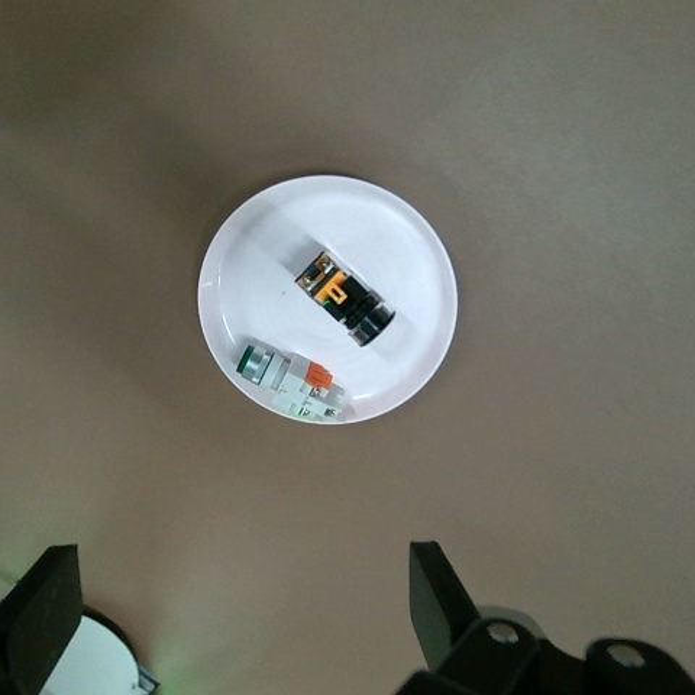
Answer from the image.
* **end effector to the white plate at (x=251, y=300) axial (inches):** 10.4
